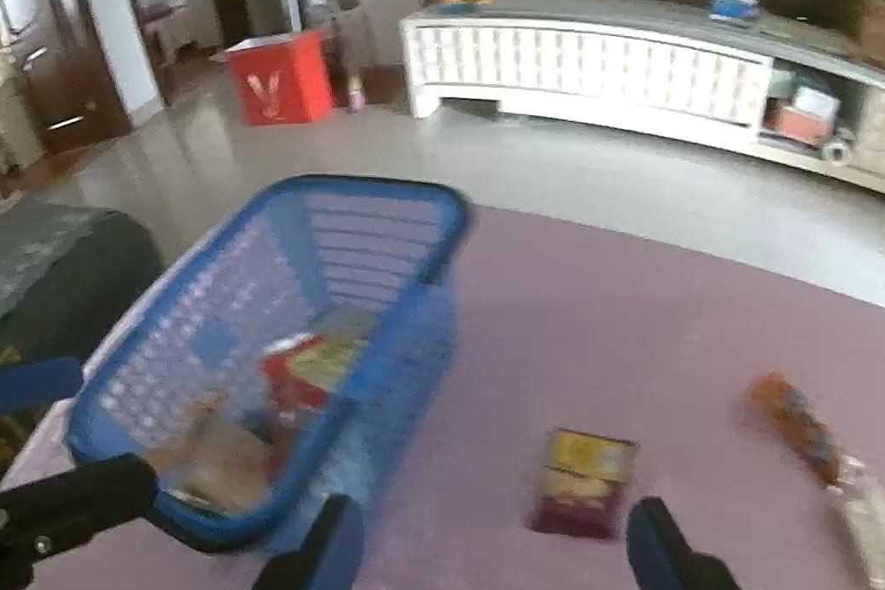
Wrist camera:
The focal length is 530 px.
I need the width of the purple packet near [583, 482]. 2.2 in
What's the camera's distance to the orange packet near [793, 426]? 12.6 in
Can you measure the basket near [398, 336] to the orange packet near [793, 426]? 10.6 in
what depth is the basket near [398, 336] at 10.3 in
